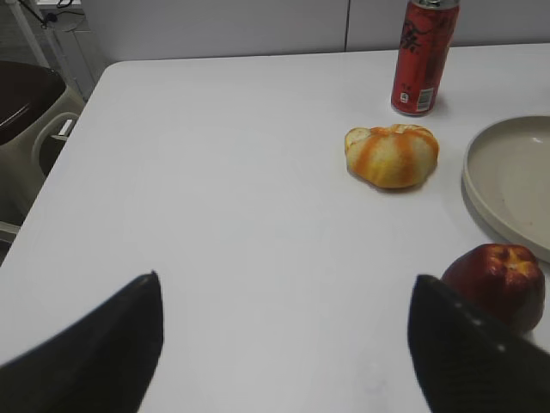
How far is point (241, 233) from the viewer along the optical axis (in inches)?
17.29

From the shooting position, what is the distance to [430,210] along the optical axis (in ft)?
1.50

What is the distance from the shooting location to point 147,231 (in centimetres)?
44.5

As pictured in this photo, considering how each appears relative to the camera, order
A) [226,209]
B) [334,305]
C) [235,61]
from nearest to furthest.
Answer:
[334,305]
[226,209]
[235,61]

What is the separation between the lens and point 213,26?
2.162 ft

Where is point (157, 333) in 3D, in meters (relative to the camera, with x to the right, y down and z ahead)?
(-0.033, 0.038, 0.115)

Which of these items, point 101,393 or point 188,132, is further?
point 188,132

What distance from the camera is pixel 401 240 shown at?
429 mm

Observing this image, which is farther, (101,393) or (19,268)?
(19,268)

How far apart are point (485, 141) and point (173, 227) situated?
371mm

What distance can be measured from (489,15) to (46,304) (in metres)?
0.71

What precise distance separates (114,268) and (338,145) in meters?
0.30

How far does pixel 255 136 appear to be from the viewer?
21.74 inches

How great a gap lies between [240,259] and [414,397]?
0.628 feet

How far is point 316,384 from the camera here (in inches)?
13.15

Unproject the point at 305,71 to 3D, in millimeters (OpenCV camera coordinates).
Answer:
(43, -191, 657)

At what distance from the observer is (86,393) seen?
77mm

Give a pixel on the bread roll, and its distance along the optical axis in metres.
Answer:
[393,155], 0.447 metres
